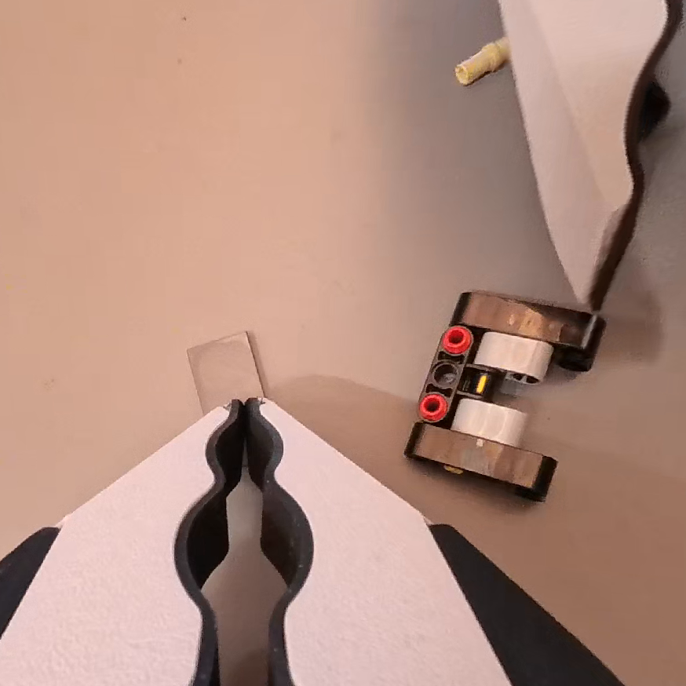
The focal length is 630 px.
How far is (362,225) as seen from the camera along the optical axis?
0.169 metres

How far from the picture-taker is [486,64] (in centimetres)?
17.6

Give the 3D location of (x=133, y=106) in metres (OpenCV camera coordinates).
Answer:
(-0.059, -0.060, 0.178)

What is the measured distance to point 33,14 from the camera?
186mm

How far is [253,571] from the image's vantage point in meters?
0.143

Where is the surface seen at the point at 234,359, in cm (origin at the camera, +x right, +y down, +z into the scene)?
(-2.9, 0.6, 15.5)

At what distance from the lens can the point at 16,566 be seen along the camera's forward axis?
3.03 inches

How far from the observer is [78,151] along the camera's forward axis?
17.5cm

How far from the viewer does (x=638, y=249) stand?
167 millimetres

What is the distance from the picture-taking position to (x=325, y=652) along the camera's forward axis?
0.070 meters

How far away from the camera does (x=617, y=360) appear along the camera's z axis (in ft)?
0.523

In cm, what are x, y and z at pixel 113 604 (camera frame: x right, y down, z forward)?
(-3.0, 3.4, 7.2)
